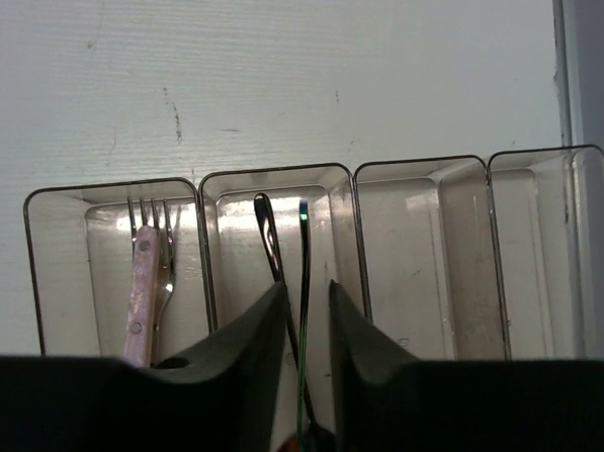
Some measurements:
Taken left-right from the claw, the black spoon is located 0.4 centimeters right.
